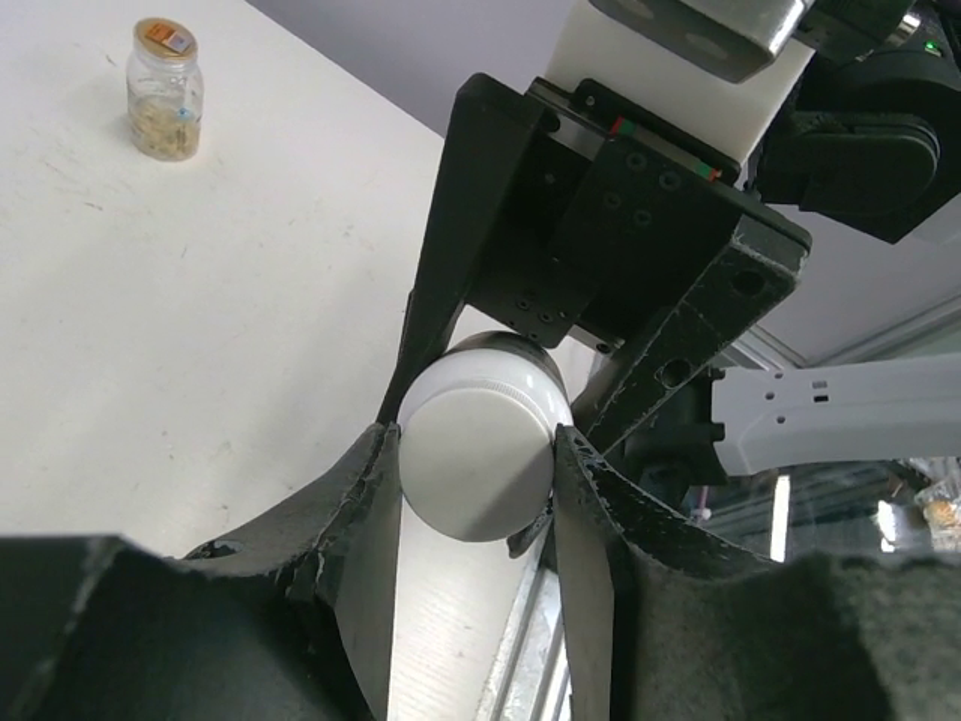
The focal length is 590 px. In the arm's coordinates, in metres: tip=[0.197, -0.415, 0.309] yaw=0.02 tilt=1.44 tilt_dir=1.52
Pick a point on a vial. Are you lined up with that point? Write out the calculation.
Vial: pixel (165, 81)
Spot straight below the gripper: (481, 437)
Error right in the image ≈ -0.158 m
Error up in the image ≈ 0.324 m
Image right, in the arm's axes = (cos(yaw), sin(yaw)) = (cos(0.02), sin(0.02)) = (1.000, 0.020)
Image up, in the arm's axes = (-sin(yaw), cos(yaw)) = (-0.020, 1.000)
Move = error right · image right + error up · image up = -0.158 · (1.000, 0.020) + 0.324 · (-0.020, 1.000) = (-0.164, 0.321) m
Goal = tip + move = (0.197, -0.415) + (-0.164, 0.321) = (0.033, -0.094) m
Length of the move = √((-0.164)² + 0.321²) = 0.360 m
Lined up (within 0.02 m)? 0.360 ≥ 0.02, so no
